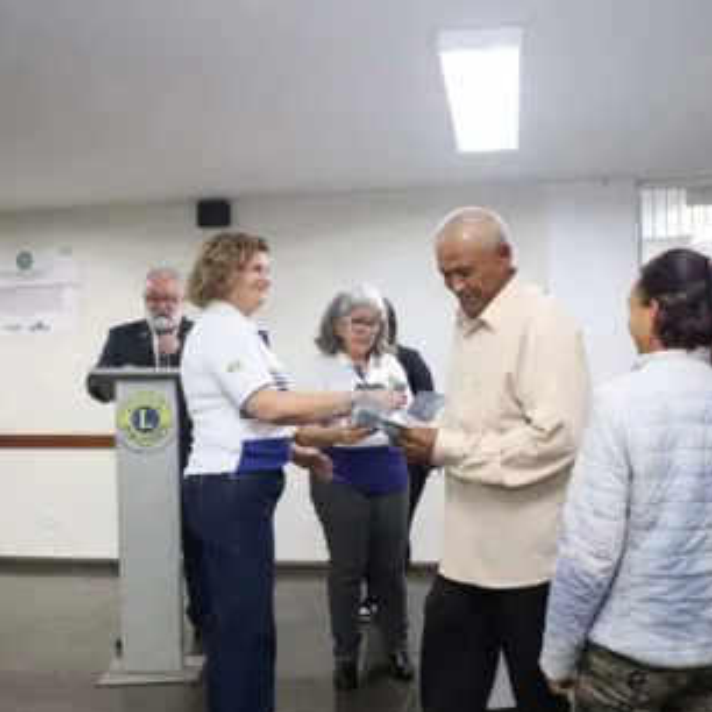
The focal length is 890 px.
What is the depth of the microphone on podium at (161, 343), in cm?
383.0
